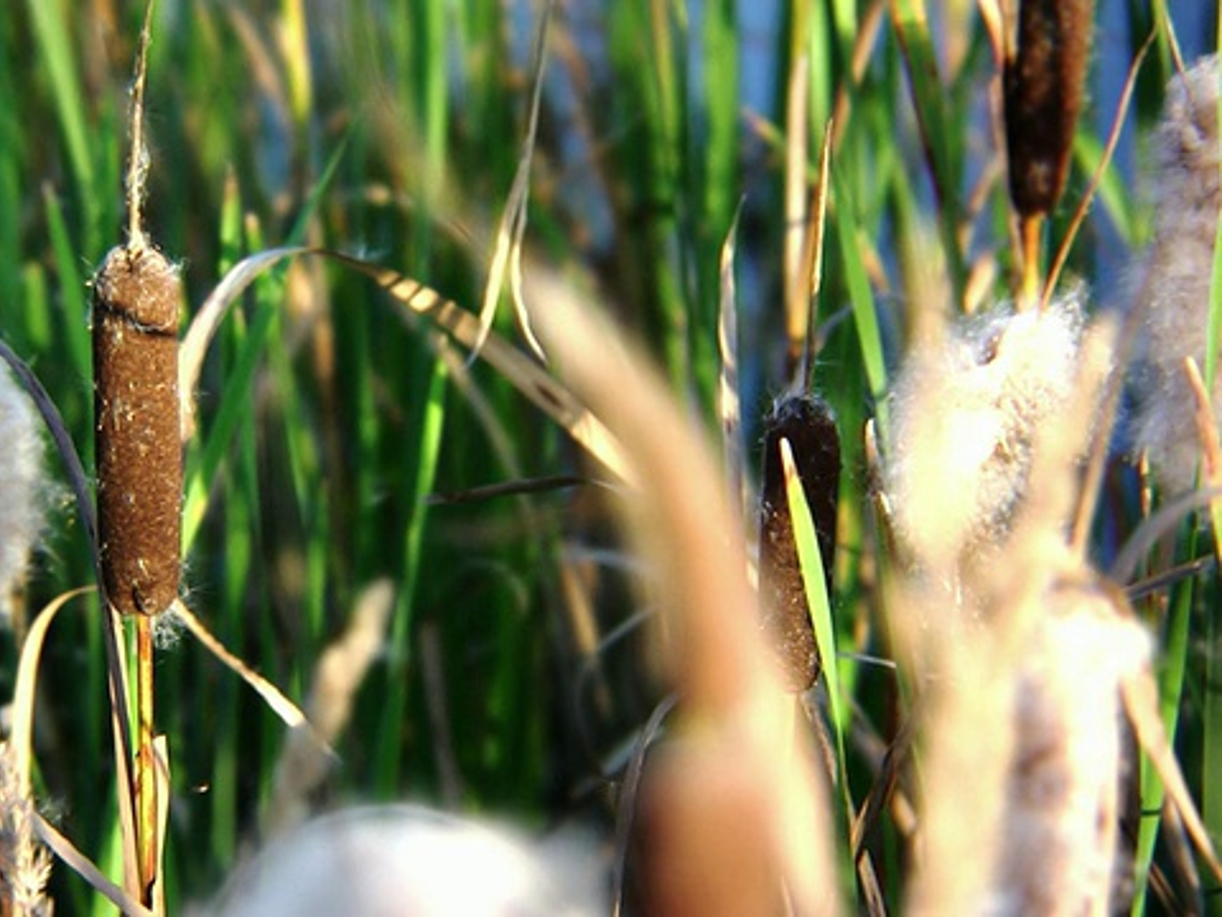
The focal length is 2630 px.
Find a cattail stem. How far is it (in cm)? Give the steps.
Location: (146, 765)
Opposite edges: (141, 615), (151, 905)
Apparent size = √((151 - 141)² + (905 - 615)²) = 290 px
Physical size ≈ 9.2 cm
Depth = focal length × physical size / apparent size = 2630 × 9.2 / 290 = 83.4 cm
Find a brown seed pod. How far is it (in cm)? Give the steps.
Location: (138, 426)
Opposite edges: (133, 245), (141, 612)
Apparent size = √((141 - 133)² + (612 - 245)²) = 367 px
Physical size ≈ 10.8 cm
Depth = focal length × physical size / apparent size = 2630 × 10.8 / 367 = 77.4 cm
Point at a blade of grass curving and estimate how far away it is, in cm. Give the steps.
Location: (826, 650)
Opposite edges: (785, 441), (851, 900)
Apparent size = √((851 - 785)² + (900 - 441)²) = 464 px
Physical size ≈ 14.3 cm
Depth = focal length × physical size / apparent size = 2630 × 14.3 / 464 = 81.1 cm
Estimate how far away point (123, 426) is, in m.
0.77
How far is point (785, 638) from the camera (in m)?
0.79
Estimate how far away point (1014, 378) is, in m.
0.85
